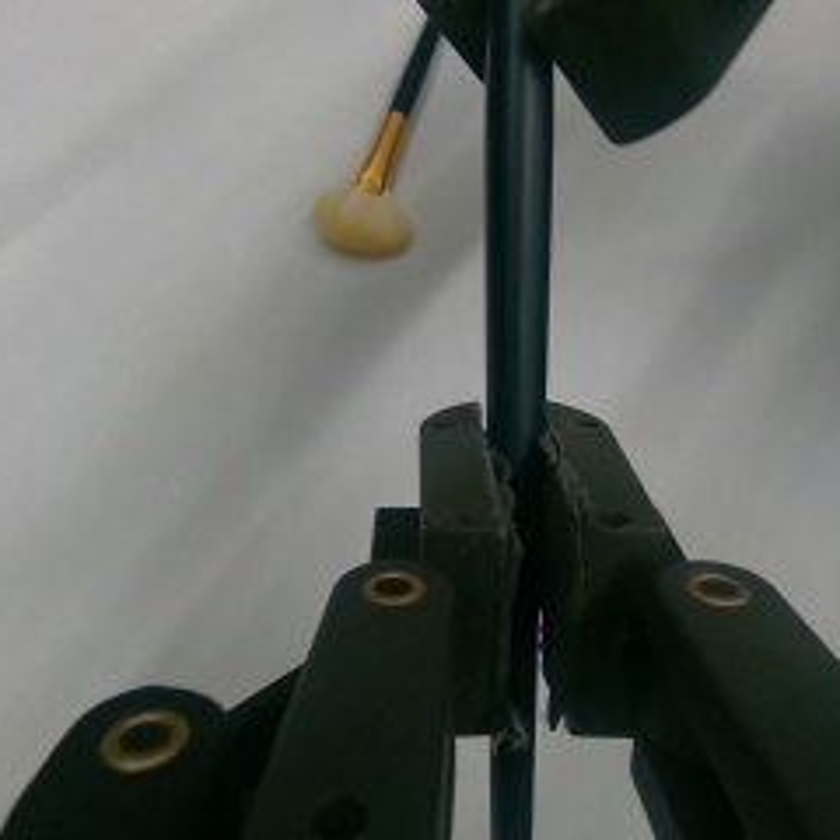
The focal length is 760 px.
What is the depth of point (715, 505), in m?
0.200
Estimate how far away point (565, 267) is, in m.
0.231
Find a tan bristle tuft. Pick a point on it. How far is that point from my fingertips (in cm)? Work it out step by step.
Where the fingertips would meet: pixel (506, 470), depth ~ 11.4 cm
Tan bristle tuft: pixel (362, 218), depth ~ 22.1 cm
Forward = object depth - fingertip depth = 22.1 - 11.4 = 10.7 cm
Right of the fingertips ~ -3.3 cm
Down from the fingertips ~ -6.6 cm
Total distance = sqrt(forward**2 + right**2 + down**2) = sqrt(10.7**2 + (-3.3)**2 + (-6.6)**2) = 13.0 cm
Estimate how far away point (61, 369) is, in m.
0.199
